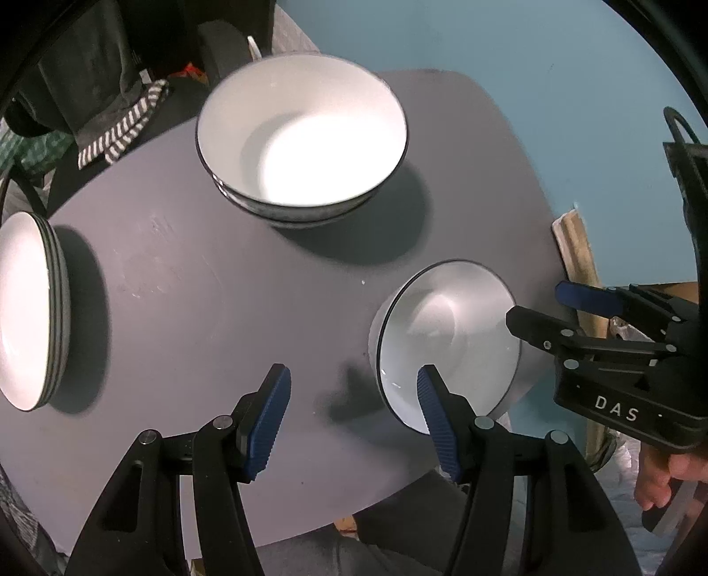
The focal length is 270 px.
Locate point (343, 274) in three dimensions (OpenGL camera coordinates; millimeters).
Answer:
(-5, 17, -191)

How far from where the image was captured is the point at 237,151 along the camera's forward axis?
0.145 meters

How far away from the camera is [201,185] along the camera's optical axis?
170 mm

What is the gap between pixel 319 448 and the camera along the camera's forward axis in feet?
0.595

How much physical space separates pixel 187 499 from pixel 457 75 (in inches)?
20.78

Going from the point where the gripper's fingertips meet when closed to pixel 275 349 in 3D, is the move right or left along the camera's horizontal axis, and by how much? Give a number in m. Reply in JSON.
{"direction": "left", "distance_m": 0.051}

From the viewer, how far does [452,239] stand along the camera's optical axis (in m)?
0.213

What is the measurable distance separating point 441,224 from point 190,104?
1.655 ft

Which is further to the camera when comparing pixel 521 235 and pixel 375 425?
pixel 521 235

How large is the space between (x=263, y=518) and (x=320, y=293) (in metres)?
0.201

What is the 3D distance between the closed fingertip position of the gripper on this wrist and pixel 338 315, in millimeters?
63

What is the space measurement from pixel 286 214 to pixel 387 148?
2.65 inches

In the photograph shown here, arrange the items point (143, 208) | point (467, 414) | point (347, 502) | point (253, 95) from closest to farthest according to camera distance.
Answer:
1. point (467, 414)
2. point (253, 95)
3. point (143, 208)
4. point (347, 502)

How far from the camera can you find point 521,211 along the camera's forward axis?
0.772 ft

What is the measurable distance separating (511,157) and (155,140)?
1.183 ft

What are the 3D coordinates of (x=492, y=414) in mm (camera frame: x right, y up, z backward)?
(137, -112, -216)

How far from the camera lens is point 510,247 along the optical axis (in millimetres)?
229

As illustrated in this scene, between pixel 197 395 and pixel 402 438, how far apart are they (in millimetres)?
162

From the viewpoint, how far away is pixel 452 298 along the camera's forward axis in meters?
0.192

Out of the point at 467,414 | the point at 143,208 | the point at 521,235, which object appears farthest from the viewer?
the point at 521,235

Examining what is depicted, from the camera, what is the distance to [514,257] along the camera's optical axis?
0.229 metres

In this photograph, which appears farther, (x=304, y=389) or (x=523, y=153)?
(x=523, y=153)

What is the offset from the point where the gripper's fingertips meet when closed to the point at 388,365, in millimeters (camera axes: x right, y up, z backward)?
(28, -14, -61)

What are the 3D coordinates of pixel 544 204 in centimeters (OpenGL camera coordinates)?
(23.0, 11.0, -24.6)

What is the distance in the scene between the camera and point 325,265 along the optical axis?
18.9 cm

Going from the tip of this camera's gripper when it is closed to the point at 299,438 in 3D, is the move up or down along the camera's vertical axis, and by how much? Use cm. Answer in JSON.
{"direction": "down", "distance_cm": 6.9}

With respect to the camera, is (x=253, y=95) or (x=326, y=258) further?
(x=326, y=258)
